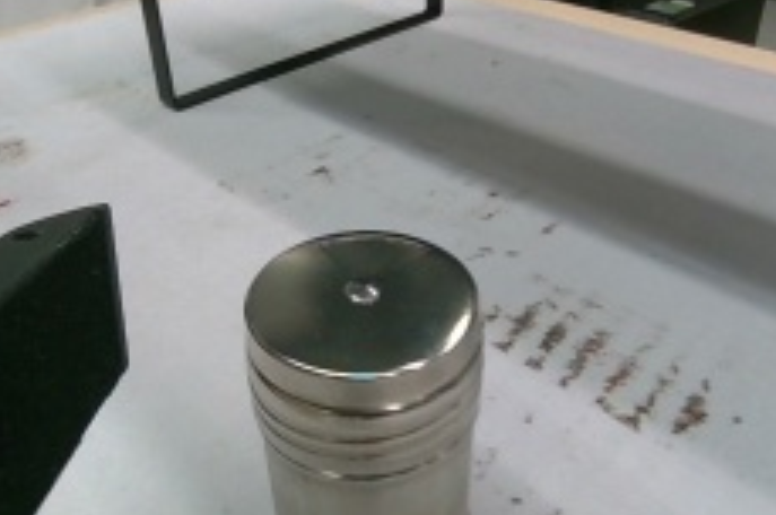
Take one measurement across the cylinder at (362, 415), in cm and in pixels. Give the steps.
True span ~ 3.8 cm
Edges: (255, 415), (476, 415)
Span in pixels = 476 - 255 = 221 px
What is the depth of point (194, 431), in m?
0.202
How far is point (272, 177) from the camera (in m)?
0.322
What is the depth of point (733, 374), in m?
0.214
